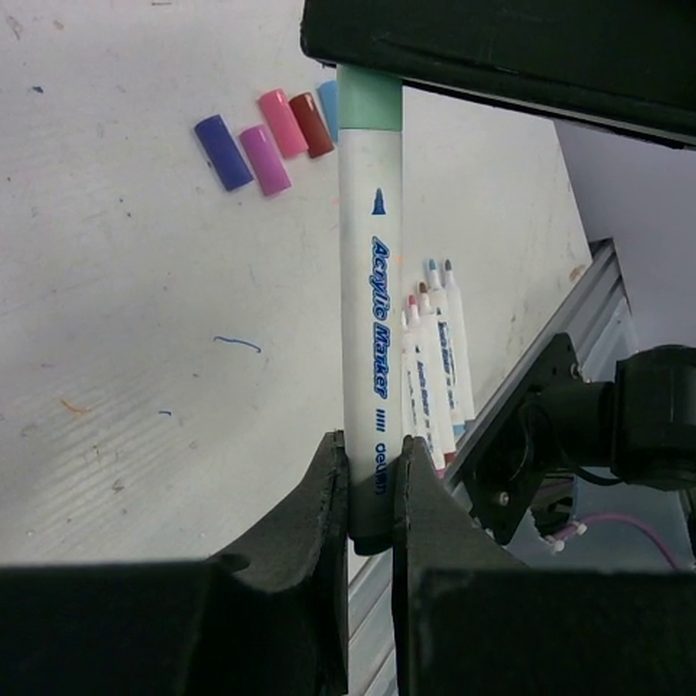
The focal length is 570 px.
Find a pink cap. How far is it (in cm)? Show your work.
Pixel: (274, 108)
Edge pixels: (268, 93), (297, 154)
Size in the image = √((297 - 268)² + (154 - 93)²) = 68 px
Physical size ≈ 3.0 cm
Distance = focal length · physical size / size in the image = 570 · 3.0 / 68 = 25.1 cm
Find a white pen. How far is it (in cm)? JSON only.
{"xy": [456, 300], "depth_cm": 36.9}
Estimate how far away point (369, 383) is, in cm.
11.5
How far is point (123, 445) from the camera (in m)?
0.204
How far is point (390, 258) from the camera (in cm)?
11.1
